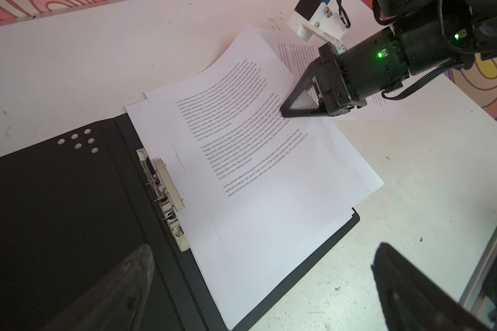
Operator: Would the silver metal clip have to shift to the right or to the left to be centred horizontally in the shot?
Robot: Right
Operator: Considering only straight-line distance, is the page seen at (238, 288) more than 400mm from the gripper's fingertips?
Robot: No
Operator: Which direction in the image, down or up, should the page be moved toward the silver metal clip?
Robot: Up
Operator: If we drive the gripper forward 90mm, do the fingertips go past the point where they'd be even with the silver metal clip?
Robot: No
